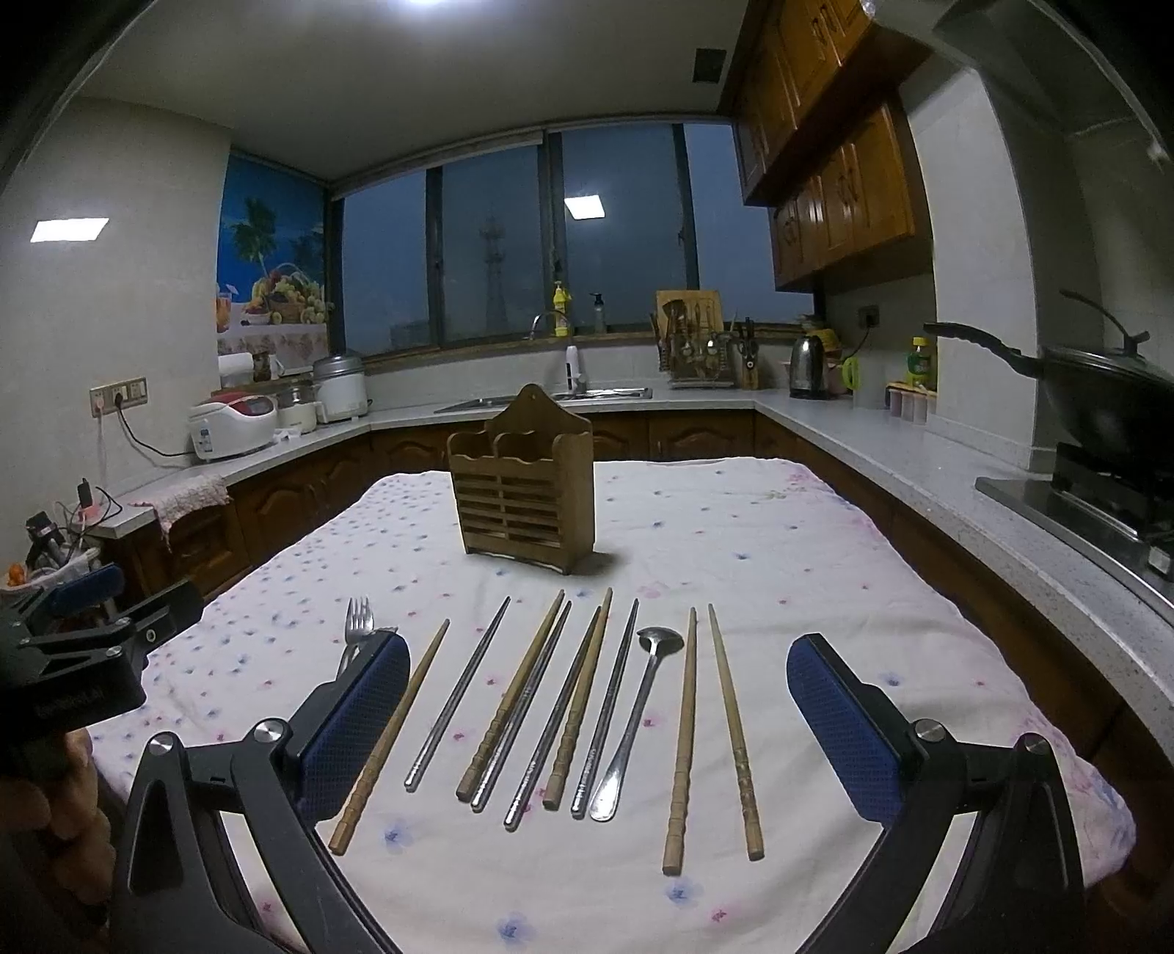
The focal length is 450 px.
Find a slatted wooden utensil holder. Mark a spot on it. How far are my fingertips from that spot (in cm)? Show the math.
Where the fingertips would meet: at (599, 628), depth ≈ 12.9 cm
Slatted wooden utensil holder: at (523, 475), depth ≈ 44.5 cm
Forward = object depth - fingertip depth = 44.5 - 12.9 = 31.6 cm
Right of the fingertips ≈ -7.3 cm
Down from the fingertips ≈ -6.4 cm
Straight-line distance = √(forward² + right² + down²) = √(31.6² + (-7.3)² + (-6.4)²) = 33.1 cm
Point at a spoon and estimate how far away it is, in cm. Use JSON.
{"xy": [658, 641], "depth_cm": 33.1}
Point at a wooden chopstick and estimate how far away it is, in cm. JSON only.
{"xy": [756, 849], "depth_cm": 15.6}
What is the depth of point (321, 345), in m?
2.100
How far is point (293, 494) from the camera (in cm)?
119.7
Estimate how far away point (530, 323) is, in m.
2.122
